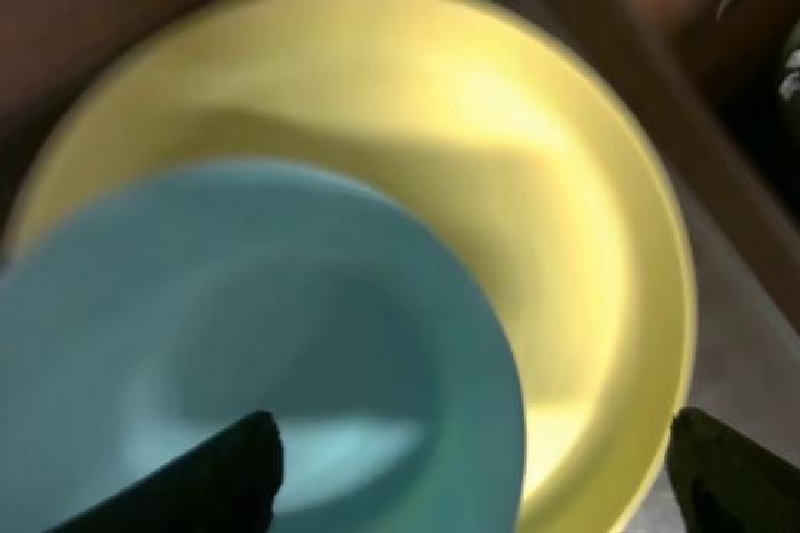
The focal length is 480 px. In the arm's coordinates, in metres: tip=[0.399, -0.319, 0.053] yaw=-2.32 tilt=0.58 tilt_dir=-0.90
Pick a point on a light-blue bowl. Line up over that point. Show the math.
Light-blue bowl: pixel (243, 290)
Spot straight below the gripper: (450, 401)
Gap right in the image ≈ -0.062 m
Gap up in the image ≈ 0.031 m
Image right, in the arm's axes = (cos(yaw), sin(yaw)) = (cos(-2.32), sin(-2.32)) = (-0.681, -0.732)
Image up, in the arm's axes = (-sin(yaw), cos(yaw)) = (0.732, -0.681)
Move = gap right · image right + gap up · image up = -0.062 · (-0.681, -0.732) + 0.031 · (0.732, -0.681) = (0.065, 0.024) m
Goal = tip + move = (0.399, -0.319) + (0.065, 0.024) = (0.464, -0.295) m
Length of the move = √(0.065² + 0.024²) = 0.069 m
Already lined up (within 0.02 m)? 0.069 ≥ 0.02, so no
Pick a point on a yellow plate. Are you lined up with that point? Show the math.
Yellow plate: pixel (417, 94)
Spot straight below the gripper: (450, 401)
Gap right in the image ≈ -0.012 m
Gap up in the image ≈ 0.094 m
Image right, in the arm's axes = (cos(yaw), sin(yaw)) = (cos(-2.32), sin(-2.32)) = (-0.681, -0.732)
Image up, in the arm's axes = (-sin(yaw), cos(yaw)) = (0.732, -0.681)
Move = gap right · image right + gap up · image up = -0.012 · (-0.681, -0.732) + 0.094 · (0.732, -0.681) = (0.077, -0.055) m
Goal = tip + move = (0.399, -0.319) + (0.077, -0.055) = (0.476, -0.374) m
Length of the move = √(0.077² + (-0.055)²) = 0.095 m
Lined up (within 0.02 m)? 0.095 ≥ 0.02, so no
